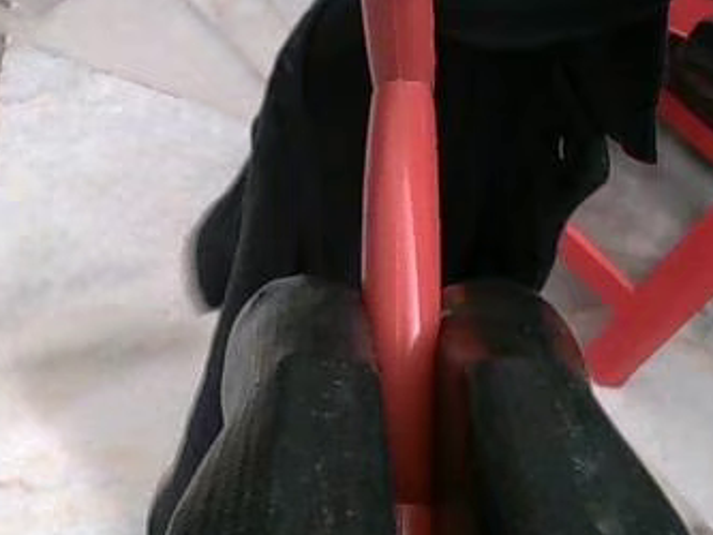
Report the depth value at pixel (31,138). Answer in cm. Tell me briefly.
Roughly 90 centimetres from the viewpoint.
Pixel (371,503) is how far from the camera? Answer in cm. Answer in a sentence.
That's 6 centimetres.
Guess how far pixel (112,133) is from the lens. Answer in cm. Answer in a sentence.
Pixel (112,133) sits about 93 centimetres away.
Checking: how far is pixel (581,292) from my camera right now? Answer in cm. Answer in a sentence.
The camera is 107 centimetres from pixel (581,292).
